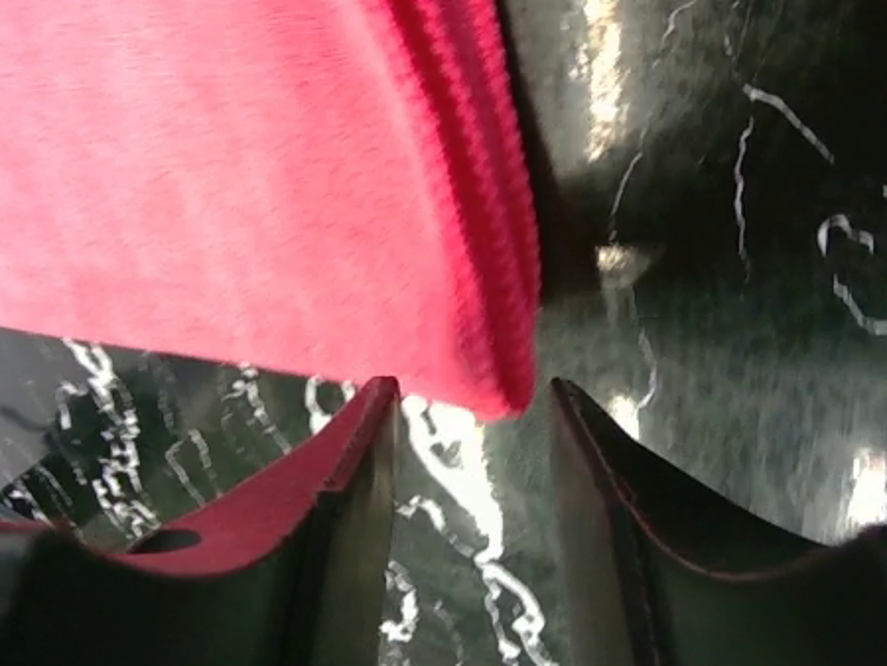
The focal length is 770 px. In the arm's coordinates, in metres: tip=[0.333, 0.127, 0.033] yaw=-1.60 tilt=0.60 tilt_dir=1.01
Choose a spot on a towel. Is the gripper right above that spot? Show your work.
Towel: at (178, 99)
Going straight down, the gripper lands at: (476, 389)
Offset right in the image ≈ -0.076 m
Offset up in the image ≈ 0.043 m
Image right, in the arm's axes = (cos(yaw), sin(yaw)) = (cos(-1.60), sin(-1.60)) = (-0.029, -1.000)
Image up, in the arm's axes = (-sin(yaw), cos(yaw)) = (1.000, -0.029)
Move = offset right × image right + offset up × image up = -0.076 × (-0.029, -1.000) + 0.043 × (1.000, -0.029) = (0.045, 0.075) m
Target = tip + move = (0.333, 0.127) + (0.045, 0.075) = (0.378, 0.202) m
Distance to move = √(0.045² + 0.075²) = 0.087 m
Lined up (within 0.02 m)? 0.087 ≥ 0.02, so no
